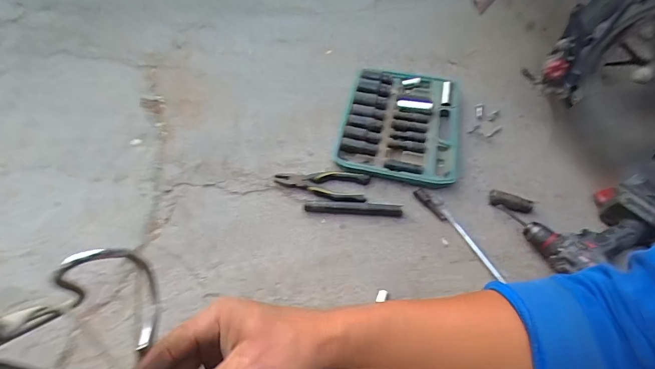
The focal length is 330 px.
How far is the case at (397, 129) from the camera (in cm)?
76.0
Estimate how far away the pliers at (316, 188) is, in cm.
67.1
